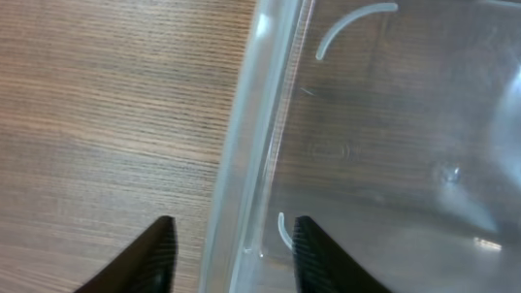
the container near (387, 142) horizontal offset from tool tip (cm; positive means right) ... 7.6
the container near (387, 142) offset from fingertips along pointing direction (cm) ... 6.6
